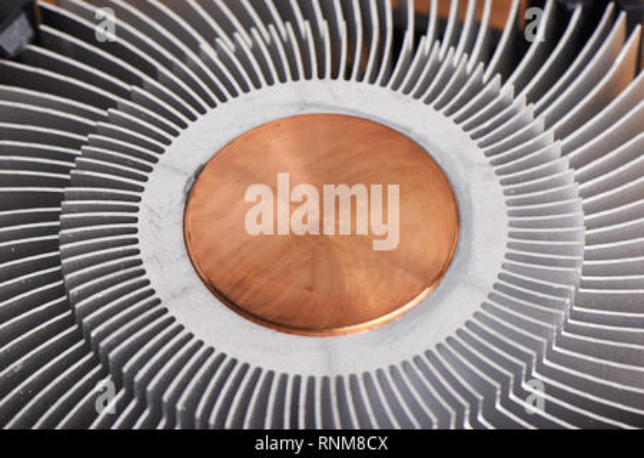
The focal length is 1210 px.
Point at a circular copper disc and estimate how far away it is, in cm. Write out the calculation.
Position in the image: (319, 261)
Edges: (185, 229), (457, 223)
Size in the image = √((457 − 185)² + (229 − 223)²) = 272 px
Real size ≈ 3.0 cm
Depth = focal length × real size / size in the image = 1210 × 3.0 / 272 = 13.3 cm
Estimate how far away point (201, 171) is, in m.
0.14
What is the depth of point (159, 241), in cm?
13.4
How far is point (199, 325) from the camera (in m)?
0.13
